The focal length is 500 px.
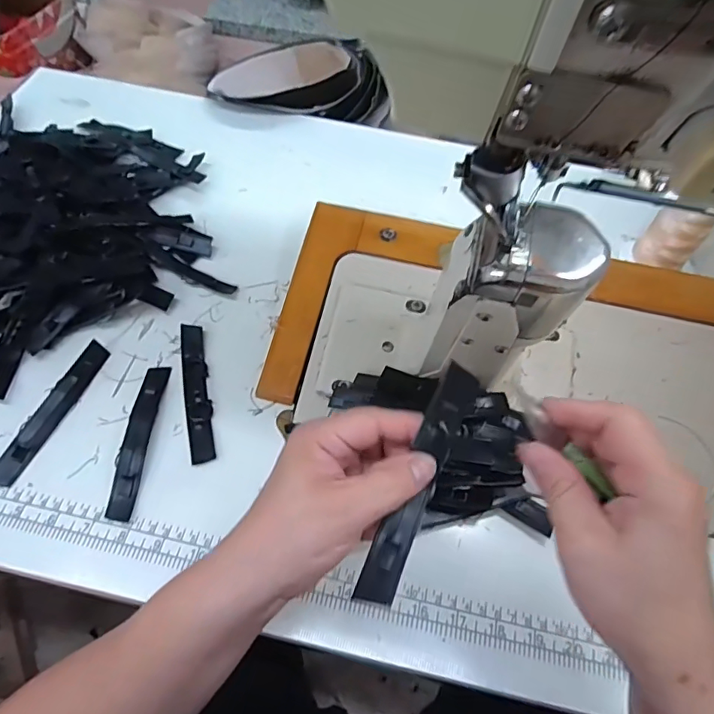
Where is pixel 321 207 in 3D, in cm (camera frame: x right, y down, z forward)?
(-3.4, -14.2, 47.9)

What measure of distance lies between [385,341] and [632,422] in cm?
22.0

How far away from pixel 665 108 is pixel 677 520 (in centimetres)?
15.0

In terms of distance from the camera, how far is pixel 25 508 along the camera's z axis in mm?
349

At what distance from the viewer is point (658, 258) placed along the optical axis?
0.477 metres

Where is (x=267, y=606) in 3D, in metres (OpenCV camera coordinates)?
(-0.043, 0.120, 0.242)

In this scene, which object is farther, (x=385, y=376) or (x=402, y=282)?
(x=402, y=282)

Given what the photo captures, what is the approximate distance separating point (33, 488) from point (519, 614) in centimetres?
34.6

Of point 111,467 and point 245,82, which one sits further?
point 245,82

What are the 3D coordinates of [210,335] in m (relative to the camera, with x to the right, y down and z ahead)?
(-0.127, -0.018, 0.434)

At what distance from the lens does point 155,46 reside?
0.714 metres

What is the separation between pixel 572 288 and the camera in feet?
0.843

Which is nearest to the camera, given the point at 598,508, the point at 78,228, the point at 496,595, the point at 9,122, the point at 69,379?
the point at 598,508

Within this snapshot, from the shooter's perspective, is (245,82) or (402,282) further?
(245,82)

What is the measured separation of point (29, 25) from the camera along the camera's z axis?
0.667 m

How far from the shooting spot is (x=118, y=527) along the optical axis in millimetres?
346

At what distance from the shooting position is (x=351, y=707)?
0.905 meters

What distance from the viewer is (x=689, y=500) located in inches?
7.82

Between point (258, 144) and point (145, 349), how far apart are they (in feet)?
0.925

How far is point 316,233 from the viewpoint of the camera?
1.527 feet

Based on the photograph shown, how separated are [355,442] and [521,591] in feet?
0.593

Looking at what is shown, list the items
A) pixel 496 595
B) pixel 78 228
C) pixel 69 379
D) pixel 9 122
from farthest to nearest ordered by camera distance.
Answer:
pixel 9 122
pixel 78 228
pixel 69 379
pixel 496 595
